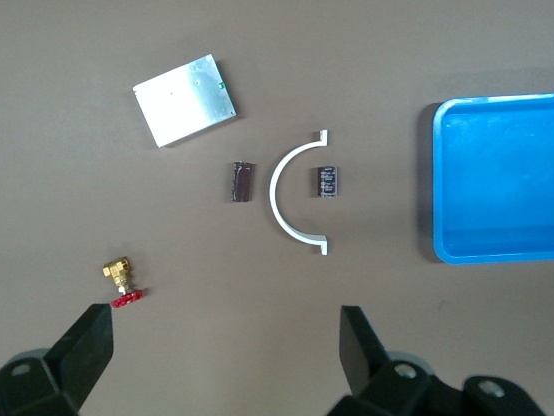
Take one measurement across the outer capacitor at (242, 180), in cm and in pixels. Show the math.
Physical size: about 6.3 cm
Edges: (240, 202), (244, 162)
Size in the image = sqrt((244 - 240)^2 + (202 - 162)^2) = 40 px
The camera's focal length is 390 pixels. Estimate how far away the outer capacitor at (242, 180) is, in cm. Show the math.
Distance = focal length * physical size / size in the image = 390 * 6.3 / 40 = 61.4 cm
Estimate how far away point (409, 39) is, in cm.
61.2
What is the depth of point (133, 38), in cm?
61.2
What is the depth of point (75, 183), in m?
0.636
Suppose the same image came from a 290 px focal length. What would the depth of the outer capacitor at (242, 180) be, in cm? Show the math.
Distance = focal length * physical size / size in the image = 290 * 6.3 / 40 = 45.7 cm
